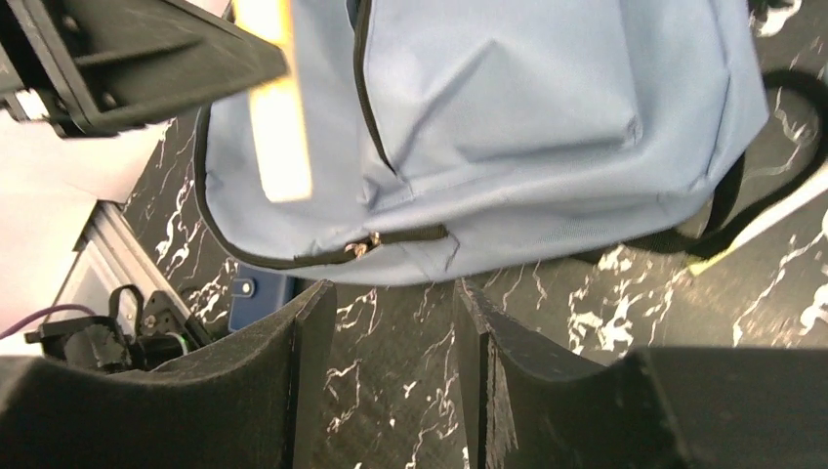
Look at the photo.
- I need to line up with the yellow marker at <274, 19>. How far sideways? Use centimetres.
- 5.1 cm to the left
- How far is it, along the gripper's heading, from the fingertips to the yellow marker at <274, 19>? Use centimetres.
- 10.9 cm
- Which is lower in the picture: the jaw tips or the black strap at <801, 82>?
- the jaw tips
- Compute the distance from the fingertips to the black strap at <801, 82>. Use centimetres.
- 31.1 cm
